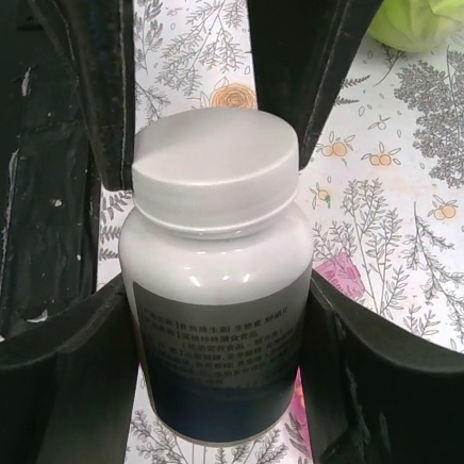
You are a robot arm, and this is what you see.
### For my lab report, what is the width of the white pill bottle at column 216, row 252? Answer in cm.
4.5

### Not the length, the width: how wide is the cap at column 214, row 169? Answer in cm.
3.6

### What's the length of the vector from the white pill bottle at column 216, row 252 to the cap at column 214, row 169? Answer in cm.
1.8

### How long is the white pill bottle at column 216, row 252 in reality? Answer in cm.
9.4

